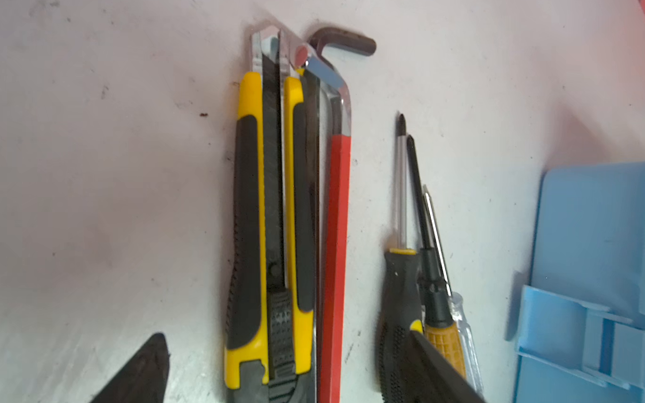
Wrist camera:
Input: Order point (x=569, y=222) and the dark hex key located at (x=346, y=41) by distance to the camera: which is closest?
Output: The dark hex key located at (x=346, y=41)
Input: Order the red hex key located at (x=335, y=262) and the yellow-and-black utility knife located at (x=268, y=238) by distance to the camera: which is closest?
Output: The yellow-and-black utility knife
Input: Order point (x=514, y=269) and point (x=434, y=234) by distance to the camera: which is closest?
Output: Point (x=434, y=234)
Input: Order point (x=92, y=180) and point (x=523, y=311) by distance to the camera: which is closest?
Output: Point (x=92, y=180)
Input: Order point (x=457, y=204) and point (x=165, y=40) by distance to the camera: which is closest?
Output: Point (x=165, y=40)
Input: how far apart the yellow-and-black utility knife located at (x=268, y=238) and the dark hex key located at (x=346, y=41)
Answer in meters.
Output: 0.105 m
